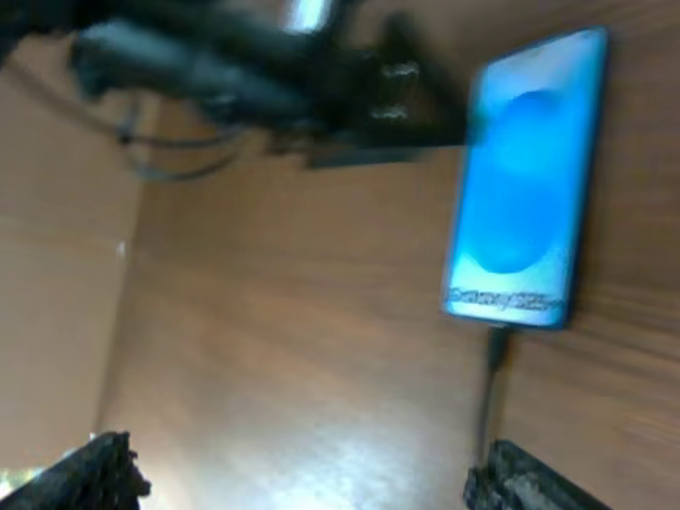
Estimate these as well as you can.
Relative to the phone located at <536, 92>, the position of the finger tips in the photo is lower.
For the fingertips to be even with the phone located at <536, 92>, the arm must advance 22.5 cm.
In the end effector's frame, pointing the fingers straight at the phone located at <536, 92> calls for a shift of 12.5 cm right and 4.9 cm up.
